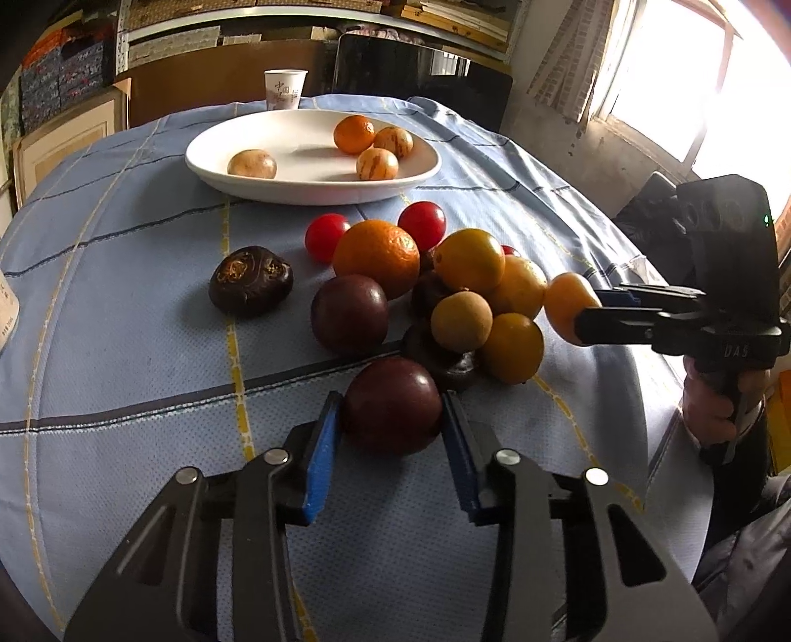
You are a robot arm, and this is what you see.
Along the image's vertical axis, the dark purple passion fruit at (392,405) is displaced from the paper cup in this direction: down.
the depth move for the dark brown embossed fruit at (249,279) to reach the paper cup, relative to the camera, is farther
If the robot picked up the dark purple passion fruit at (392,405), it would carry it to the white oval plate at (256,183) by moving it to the left in the frame.
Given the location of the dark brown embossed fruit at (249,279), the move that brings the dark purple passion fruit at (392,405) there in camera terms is 74 mm to the left, 52 mm up and 41 mm forward.
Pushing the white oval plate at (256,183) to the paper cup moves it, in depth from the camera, farther
